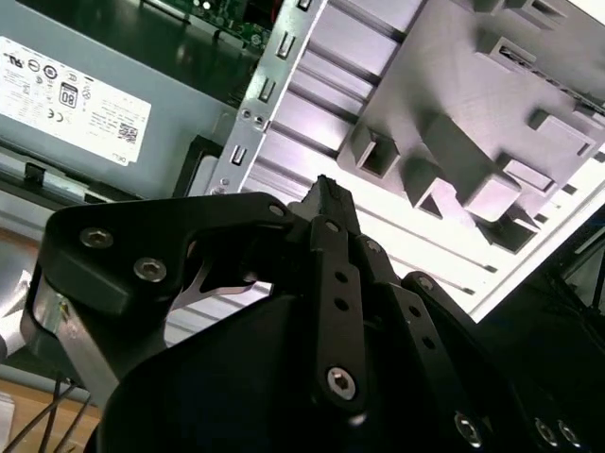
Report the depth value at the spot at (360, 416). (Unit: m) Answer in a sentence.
The depth is 0.063 m.
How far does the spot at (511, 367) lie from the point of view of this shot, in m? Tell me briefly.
Depth: 0.094 m.
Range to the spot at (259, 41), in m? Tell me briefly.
Estimated at 0.307 m.
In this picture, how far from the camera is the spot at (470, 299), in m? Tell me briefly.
About 0.467 m.
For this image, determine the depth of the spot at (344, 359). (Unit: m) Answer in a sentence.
I'd say 0.071 m.
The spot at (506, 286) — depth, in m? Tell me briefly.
Close to 0.455 m.
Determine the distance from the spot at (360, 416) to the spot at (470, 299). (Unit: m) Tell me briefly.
0.457 m or so.
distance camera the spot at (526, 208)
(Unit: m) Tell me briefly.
About 0.390 m from the camera.
